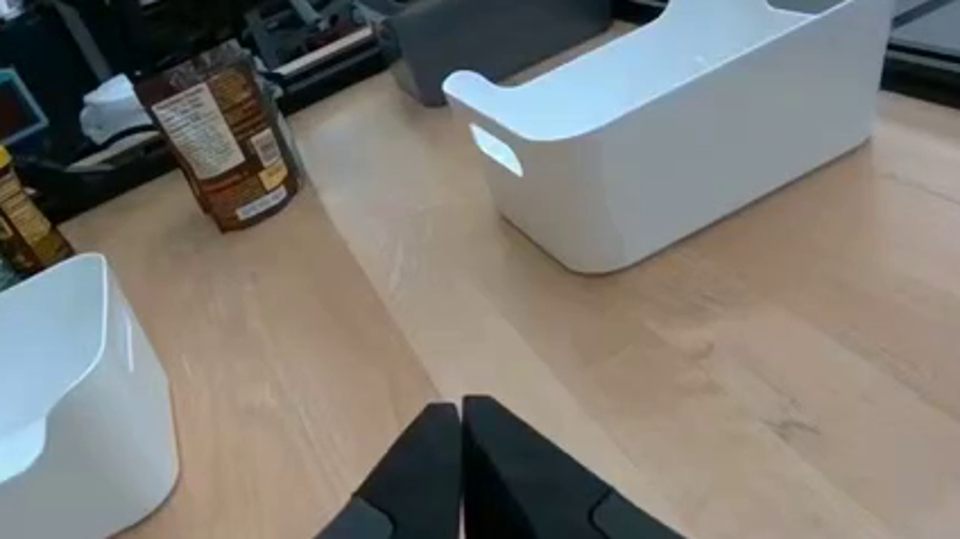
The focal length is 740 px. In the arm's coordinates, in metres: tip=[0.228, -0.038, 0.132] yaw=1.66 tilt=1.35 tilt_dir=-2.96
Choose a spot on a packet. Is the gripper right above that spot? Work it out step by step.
Packet: at (218, 143)
Where the gripper would land: below the image
Gap right in the image: about -0.170 m
Gap up in the image: about 0.409 m
Image right, in the arm's axes = (cos(yaw), sin(yaw)) = (cos(1.66), sin(1.66)) = (-0.089, 0.996)
Image up, in the arm's axes = (-sin(yaw), cos(yaw)) = (-0.996, -0.089)
Move = gap right * image right + gap up * image up = -0.170 * (-0.089, 0.996) + 0.409 * (-0.996, -0.089) = (-0.392, -0.206) m
Goal = tip + move = (0.228, -0.038) + (-0.392, -0.206) = (-0.164, -0.244) m
Length of the move = sqrt((-0.392)^2 + (-0.206)^2) = 0.443 m
Lined up (within 0.02 m)? 0.443 >= 0.02, so no
